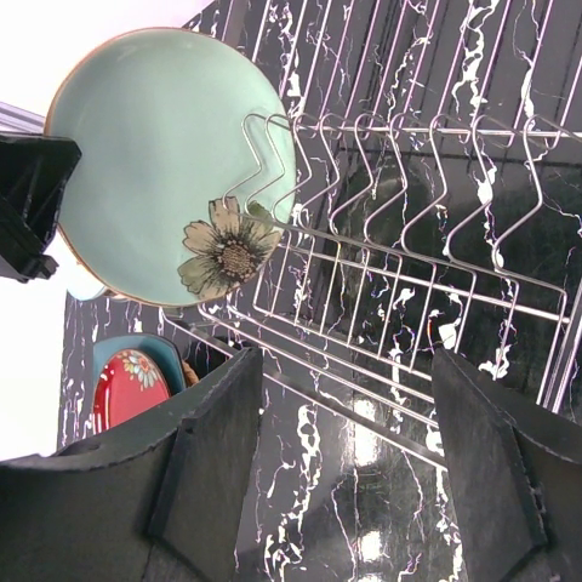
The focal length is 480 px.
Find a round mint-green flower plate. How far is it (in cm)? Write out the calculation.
Position in the image: (159, 108)
Opposite edges: (153, 29), (194, 304)
Span in pixels = sqrt((194 - 153)**2 + (304 - 29)**2) = 278 px
Physical span ~ 19.2 cm
Depth = focal length * physical span / span in pixels = 480 * 19.2 / 278 = 33.2 cm
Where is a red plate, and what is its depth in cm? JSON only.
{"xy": [132, 387], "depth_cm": 51.8}
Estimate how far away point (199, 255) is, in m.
0.38
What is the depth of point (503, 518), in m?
0.08
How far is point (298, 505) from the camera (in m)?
0.42
